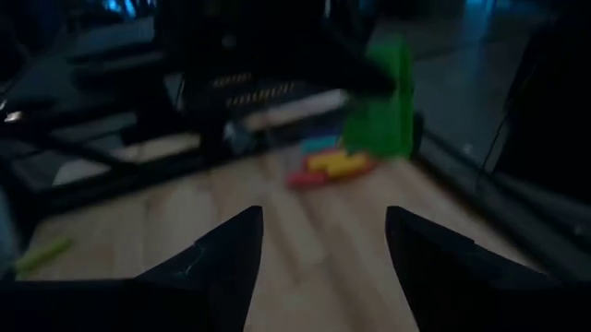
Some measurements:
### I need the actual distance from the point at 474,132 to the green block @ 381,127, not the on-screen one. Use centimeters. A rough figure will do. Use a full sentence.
The point at 474,132 and the green block @ 381,127 are 228 centimeters apart.

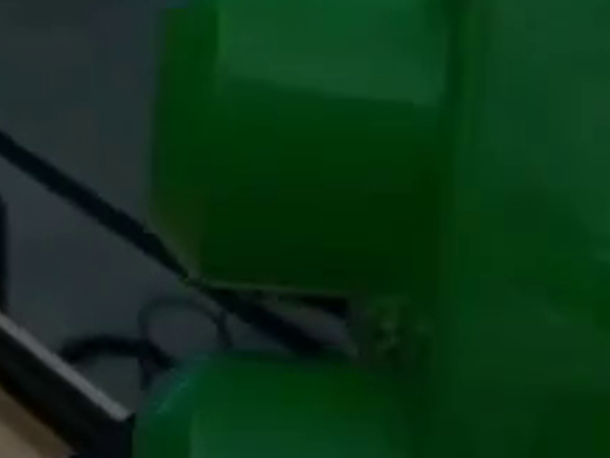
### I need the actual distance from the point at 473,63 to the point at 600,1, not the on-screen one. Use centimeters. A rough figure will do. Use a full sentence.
The point at 473,63 and the point at 600,1 are 1 centimeter apart.

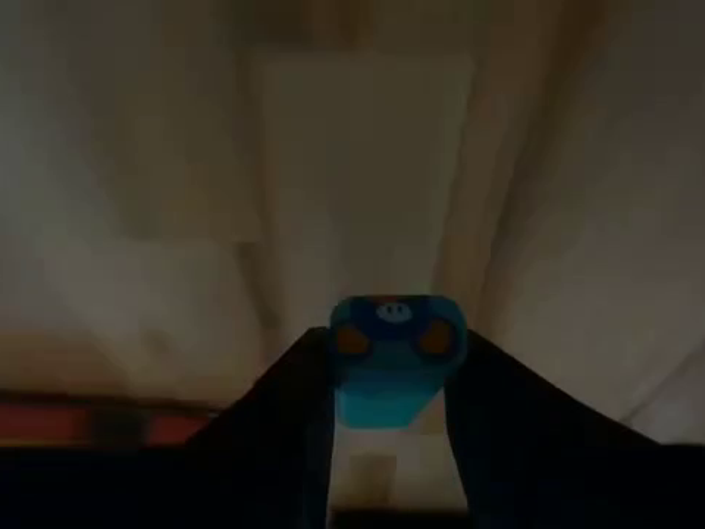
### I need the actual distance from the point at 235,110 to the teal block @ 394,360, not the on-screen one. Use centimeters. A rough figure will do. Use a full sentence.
The point at 235,110 and the teal block @ 394,360 are 6 centimeters apart.

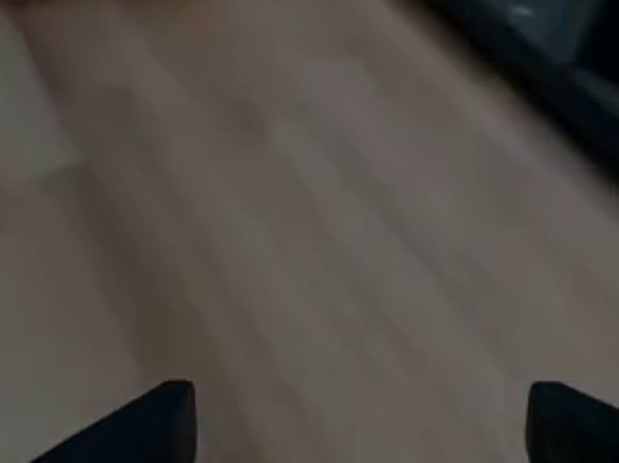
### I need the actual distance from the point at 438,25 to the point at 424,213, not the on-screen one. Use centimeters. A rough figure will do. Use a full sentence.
The point at 438,25 and the point at 424,213 are 17 centimeters apart.

